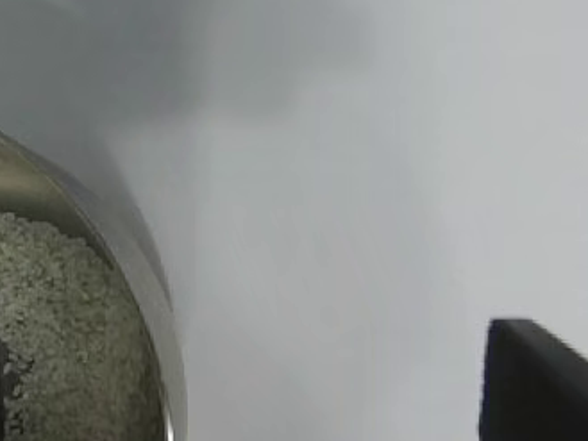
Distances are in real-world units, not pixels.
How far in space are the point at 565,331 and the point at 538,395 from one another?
22.5cm

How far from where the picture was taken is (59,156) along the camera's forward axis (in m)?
0.346

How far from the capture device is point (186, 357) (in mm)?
339

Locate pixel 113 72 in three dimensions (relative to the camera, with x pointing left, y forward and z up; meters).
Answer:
(0.069, 0.344, 0.057)

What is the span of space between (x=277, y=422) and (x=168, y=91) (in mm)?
127

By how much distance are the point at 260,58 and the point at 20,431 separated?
0.531 feet

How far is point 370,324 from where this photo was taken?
1.084ft

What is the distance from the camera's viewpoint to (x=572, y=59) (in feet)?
1.055

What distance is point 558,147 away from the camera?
322 mm

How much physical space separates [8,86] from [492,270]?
0.637ft

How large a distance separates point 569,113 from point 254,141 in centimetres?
10.9

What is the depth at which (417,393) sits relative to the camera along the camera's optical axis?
32.8cm

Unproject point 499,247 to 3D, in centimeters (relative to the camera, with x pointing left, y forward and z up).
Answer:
(-7.0, 32.5, -0.9)

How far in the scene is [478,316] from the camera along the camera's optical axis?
32.6 cm

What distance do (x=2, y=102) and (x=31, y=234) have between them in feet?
0.182

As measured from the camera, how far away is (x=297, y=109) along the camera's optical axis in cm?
33.4

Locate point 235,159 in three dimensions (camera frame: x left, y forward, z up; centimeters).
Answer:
(2.2, 33.7, 2.2)

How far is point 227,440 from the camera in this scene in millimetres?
337
